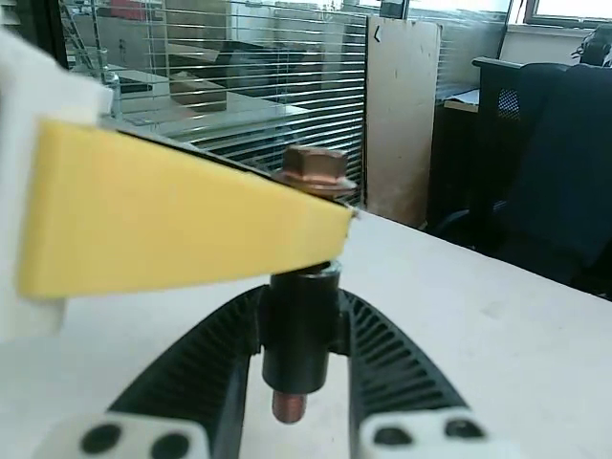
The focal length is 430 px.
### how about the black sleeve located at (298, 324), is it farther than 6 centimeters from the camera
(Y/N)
Y

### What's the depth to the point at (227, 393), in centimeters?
Roughly 9 centimeters

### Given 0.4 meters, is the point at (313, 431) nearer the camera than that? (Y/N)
Y

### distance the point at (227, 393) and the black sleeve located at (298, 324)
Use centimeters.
Roughly 4 centimeters

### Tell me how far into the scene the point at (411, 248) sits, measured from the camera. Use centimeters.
Roughly 48 centimeters

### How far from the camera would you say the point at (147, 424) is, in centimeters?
Roughly 8 centimeters

